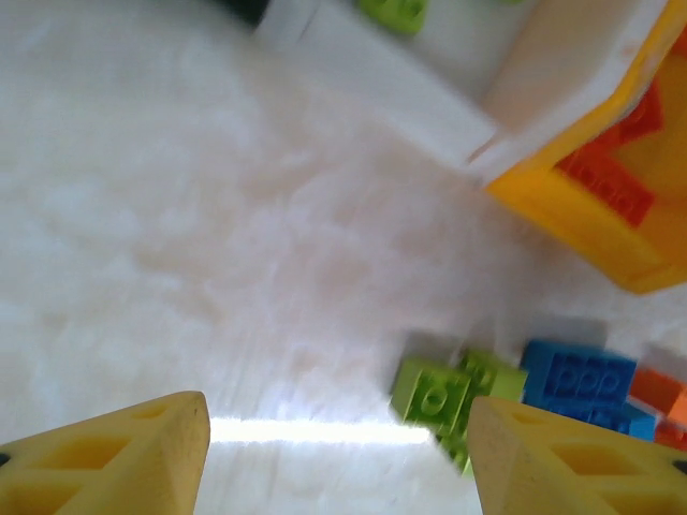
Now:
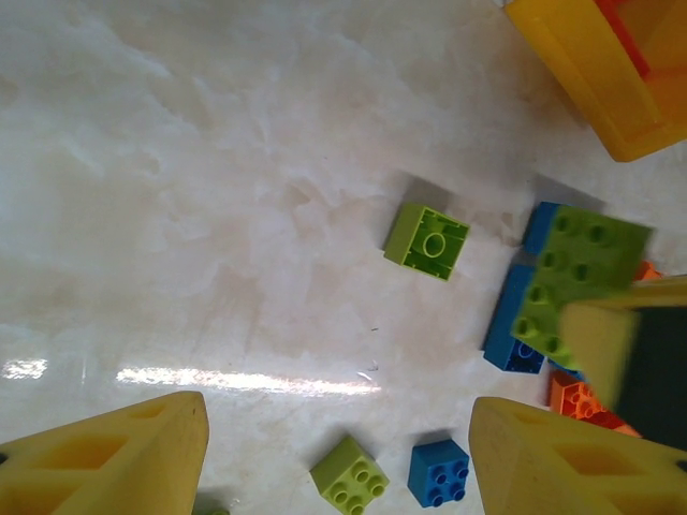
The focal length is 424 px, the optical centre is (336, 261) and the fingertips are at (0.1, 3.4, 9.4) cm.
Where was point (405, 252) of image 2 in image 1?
[406, 408]
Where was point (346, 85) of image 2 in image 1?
[338, 265]
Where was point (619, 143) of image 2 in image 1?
[624, 283]
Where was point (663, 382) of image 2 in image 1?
out of view
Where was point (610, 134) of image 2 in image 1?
[613, 275]
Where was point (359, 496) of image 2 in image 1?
out of view
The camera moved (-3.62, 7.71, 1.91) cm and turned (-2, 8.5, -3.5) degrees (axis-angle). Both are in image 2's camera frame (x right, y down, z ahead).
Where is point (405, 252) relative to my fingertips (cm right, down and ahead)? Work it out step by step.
Match in image 1: (406, 408)
Lens distortion: small
With the camera's turn undone = (406, 408) rotated by (2, -8.5, 3.5) degrees = (334, 392)
Parallax in y = 392 - 252 = 140 px
Pixels from centre = 392 - 261 = 131 px
Depth = (focal length * move down - pixels from centre * move ahead) / parallax = (424 * 7.71 - 131 * 1.91) / 140 = (3269.04 - 250.21) / 140 = 3018.83 / 140 = 21.6 cm
Right of the camera = (x - centre x) * depth / focal length = (405 - 336) * 21.6 / 424 = 3.5 cm
Down from the camera = (y - centre y) * depth / focal length = (252 - 261) * 21.6 / 424 = -0.5 cm
Offset = (right, down, depth) - fingertips = (3.5, -0.5, 21.6) - (0.1, 3.4, 9.4) = (3.4, -3.9, 12.2) cm
Between the fingers? no
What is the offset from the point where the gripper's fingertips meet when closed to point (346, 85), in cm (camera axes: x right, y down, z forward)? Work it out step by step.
Match in image 1: (338, 265)
Lens distortion: small
With the camera's turn undone = (338, 265) rotated by (2, -8.5, 3.5) degrees = (275, 248)
Parallax in y = 248 - 85 = 163 px
Pixels from centre = 248 - 261 = -13 px
Depth = (focal length * move down - pixels from centre * move ahead) / parallax = (424 * 7.71 - (-13) * 1.91) / 163 = (3269.04 - (-24.83)) / 163 = 3293.87 / 163 = 20.2 cm
Right of the camera = (x - centre x) * depth / focal length = (346 - 336) * 20.2 / 424 = 0.5 cm
Down from the camera = (y - centre y) * depth / focal length = (85 - 261) * 20.2 / 424 = -8.4 cm
Offset = (right, down, depth) - fingertips = (0.5, -8.4, 20.2) - (0.1, 3.4, 9.4) = (0.4, -11.8, 10.8) cm
Between the fingers? no
